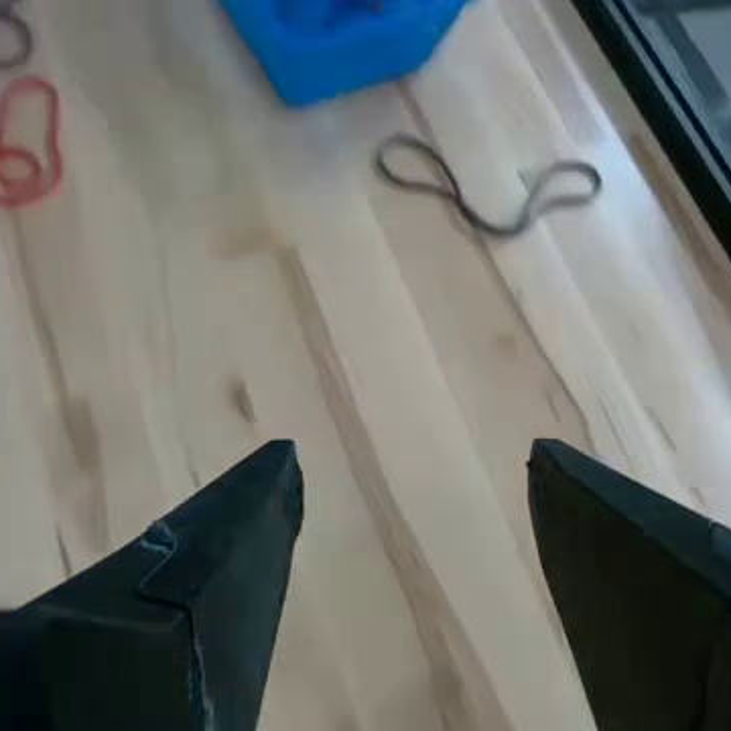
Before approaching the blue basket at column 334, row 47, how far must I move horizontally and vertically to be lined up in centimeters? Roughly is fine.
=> Left: 3 cm, then up: 8 cm.
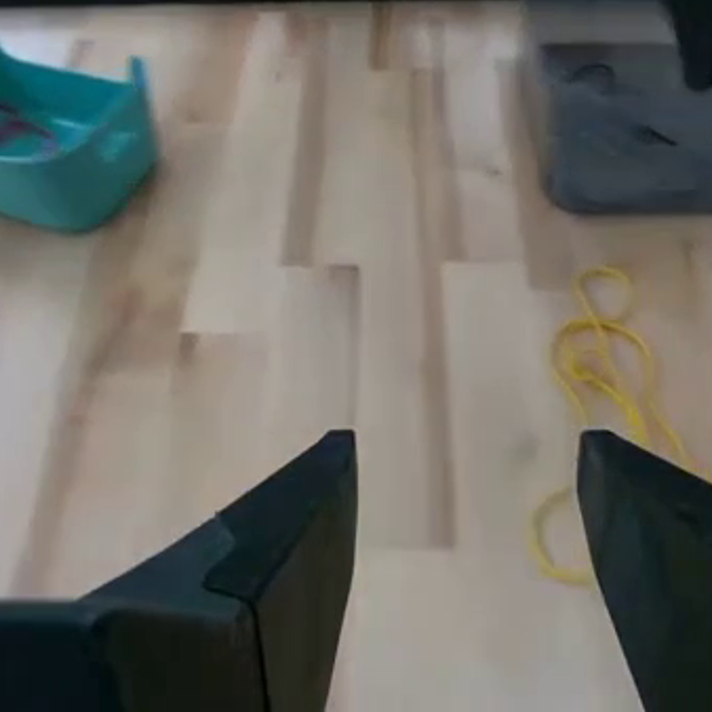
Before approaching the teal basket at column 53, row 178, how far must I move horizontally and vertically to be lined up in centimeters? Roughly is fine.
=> Left: 19 cm, then up: 2 cm.
